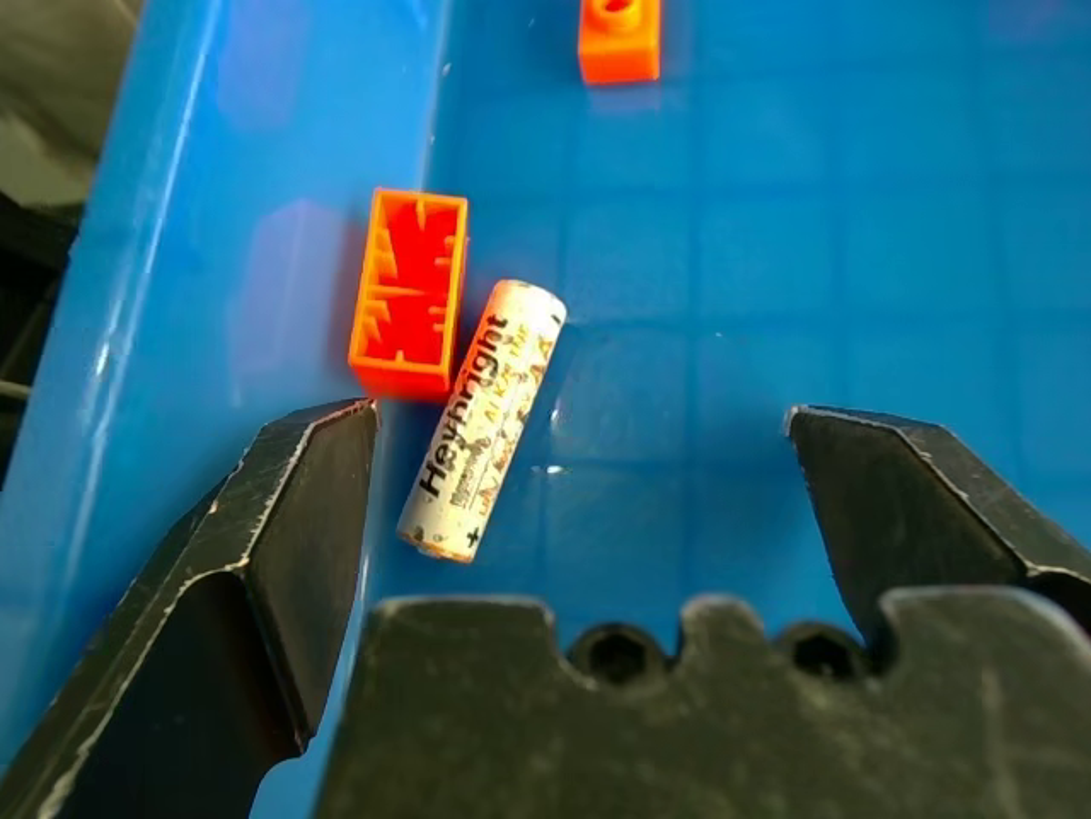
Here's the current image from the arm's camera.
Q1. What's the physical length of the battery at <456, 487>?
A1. 0.05 m

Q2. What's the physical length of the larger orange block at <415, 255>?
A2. 0.03 m

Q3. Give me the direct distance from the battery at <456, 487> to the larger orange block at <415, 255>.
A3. 0.04 m

